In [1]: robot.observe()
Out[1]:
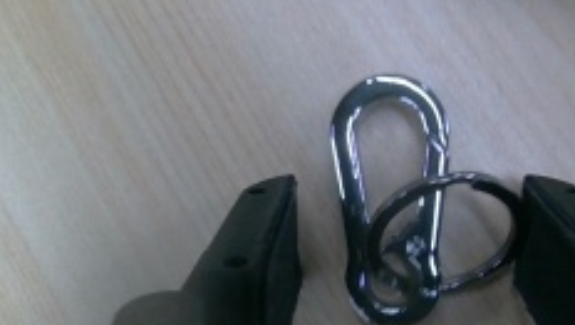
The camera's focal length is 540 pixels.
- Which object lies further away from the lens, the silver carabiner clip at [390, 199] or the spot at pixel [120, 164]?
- the spot at pixel [120, 164]
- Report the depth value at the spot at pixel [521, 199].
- 9.2 cm
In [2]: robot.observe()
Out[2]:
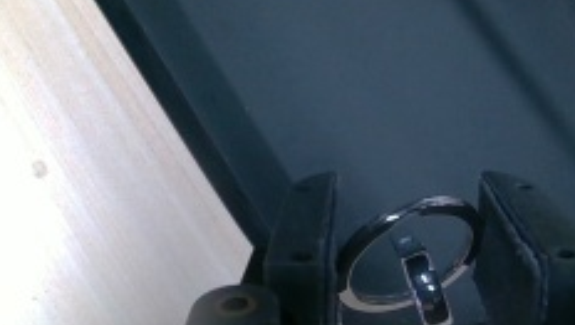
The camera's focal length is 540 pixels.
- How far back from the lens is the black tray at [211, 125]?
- 20.4 cm
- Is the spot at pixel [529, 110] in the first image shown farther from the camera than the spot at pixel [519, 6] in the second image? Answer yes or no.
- no
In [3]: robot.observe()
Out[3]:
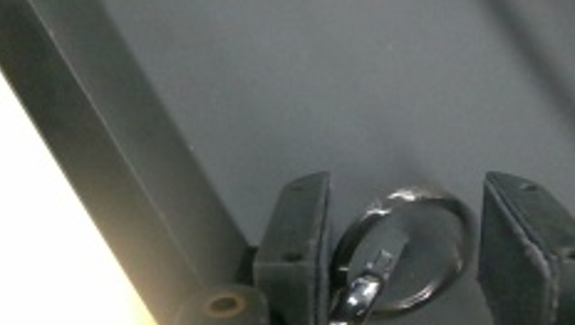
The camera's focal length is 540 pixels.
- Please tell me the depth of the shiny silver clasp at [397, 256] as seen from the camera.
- 12.6 cm
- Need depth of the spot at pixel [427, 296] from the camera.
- 13.6 cm
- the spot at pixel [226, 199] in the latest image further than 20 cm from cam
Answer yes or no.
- no
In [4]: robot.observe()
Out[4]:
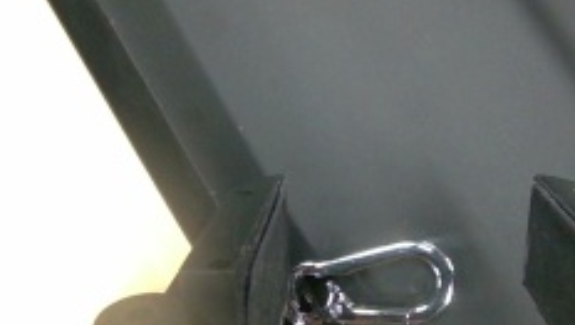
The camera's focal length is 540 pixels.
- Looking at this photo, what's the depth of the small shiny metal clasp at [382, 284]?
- 15.0 cm
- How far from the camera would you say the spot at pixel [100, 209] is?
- 16.4 cm
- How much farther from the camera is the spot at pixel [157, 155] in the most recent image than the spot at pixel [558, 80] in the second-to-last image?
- 2.4 cm
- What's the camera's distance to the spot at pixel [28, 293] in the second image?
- 21.0 cm
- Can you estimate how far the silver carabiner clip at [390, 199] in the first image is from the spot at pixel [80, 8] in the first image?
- 7.7 cm
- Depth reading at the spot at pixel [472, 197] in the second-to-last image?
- 13.7 cm
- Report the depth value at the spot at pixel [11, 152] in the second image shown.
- 21.5 cm
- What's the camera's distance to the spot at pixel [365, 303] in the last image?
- 15.0 cm
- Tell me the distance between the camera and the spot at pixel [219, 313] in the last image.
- 7.0 cm
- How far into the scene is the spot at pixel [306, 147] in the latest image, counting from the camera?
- 15.4 cm
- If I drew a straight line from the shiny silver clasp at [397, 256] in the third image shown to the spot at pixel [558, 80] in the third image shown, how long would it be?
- 6.4 cm
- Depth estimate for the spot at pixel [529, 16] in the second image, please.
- 19.0 cm
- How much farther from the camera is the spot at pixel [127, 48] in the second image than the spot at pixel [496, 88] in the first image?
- 10.3 cm
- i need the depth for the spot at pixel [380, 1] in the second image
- 19.8 cm
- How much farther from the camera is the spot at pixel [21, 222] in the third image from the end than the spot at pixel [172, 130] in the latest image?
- 5.3 cm
